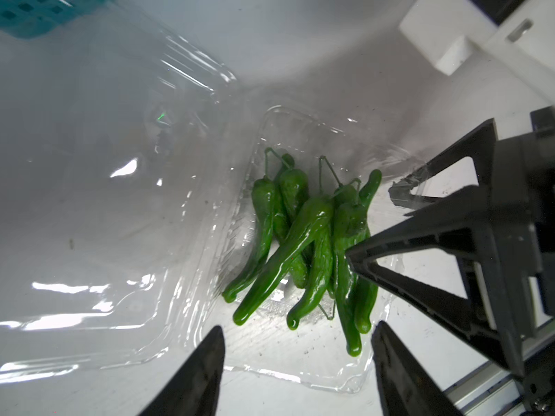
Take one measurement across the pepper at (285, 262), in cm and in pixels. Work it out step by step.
Actual size ≈ 9.6 cm
Edge pixels: (254, 311), (328, 197)
Size in pixels = sqrt((328 - 254)^2 + (311 - 197)^2) = 136 px
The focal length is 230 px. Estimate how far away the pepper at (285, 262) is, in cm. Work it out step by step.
Distance = focal length * actual size / size in pixels = 230 * 9.6 / 136 = 16.2 cm
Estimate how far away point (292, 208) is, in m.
0.17
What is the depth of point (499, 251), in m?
0.08
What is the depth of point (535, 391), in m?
0.25
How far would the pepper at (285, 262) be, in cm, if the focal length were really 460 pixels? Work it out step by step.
Distance = focal length * actual size / size in pixels = 460 * 9.6 / 136 = 32.5 cm
